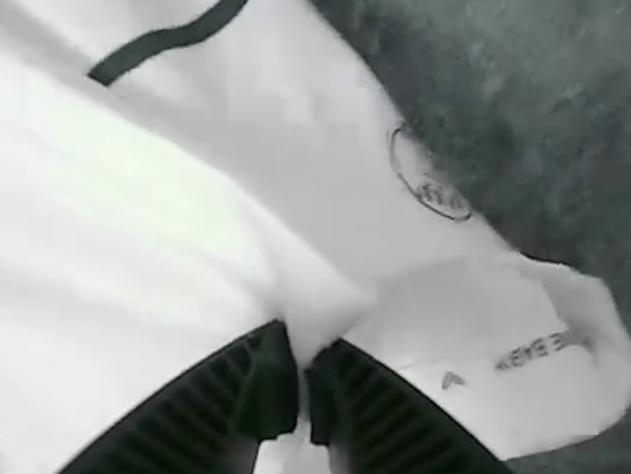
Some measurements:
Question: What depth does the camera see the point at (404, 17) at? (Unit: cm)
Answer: 18.1 cm

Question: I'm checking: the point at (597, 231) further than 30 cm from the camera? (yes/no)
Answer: no

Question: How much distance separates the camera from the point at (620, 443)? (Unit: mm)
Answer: 214 mm

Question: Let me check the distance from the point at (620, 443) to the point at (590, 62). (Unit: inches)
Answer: 4.4 in

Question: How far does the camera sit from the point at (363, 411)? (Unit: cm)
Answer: 11.2 cm

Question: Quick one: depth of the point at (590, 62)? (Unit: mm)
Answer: 186 mm

